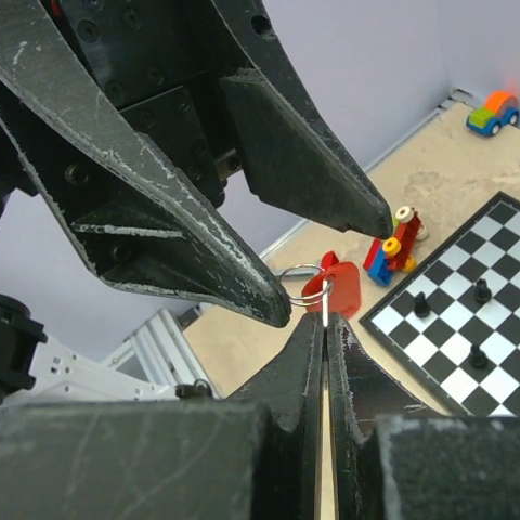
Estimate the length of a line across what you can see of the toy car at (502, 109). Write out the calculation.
Real size ≈ 9.4 cm
Edges: (477, 132), (516, 97)
Size in the image = √((516 − 477)² + (132 − 97)²) = 52 px
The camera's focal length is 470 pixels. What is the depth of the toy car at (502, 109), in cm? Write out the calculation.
Distance = focal length × real size / size in the image = 470 × 9.4 / 52 = 85.0 cm
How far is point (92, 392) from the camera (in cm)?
49.8
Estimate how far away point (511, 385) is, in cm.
59.6
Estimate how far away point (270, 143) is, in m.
0.164
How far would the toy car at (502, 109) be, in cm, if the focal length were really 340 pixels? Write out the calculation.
Distance = focal length × real size / size in the image = 340 × 9.4 / 52 = 61.5 cm
